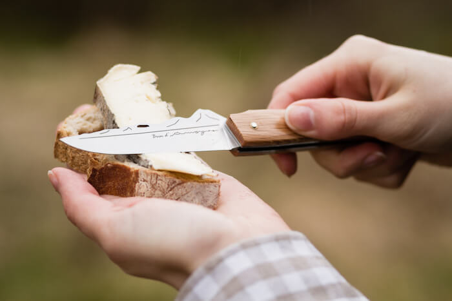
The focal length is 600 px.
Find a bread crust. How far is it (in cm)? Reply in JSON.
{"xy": [128, 171], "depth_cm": 30.8}
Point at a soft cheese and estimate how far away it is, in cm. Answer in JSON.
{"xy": [145, 109], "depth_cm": 35.2}
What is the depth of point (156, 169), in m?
0.307
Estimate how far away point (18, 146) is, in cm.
46.7
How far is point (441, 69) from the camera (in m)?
0.370
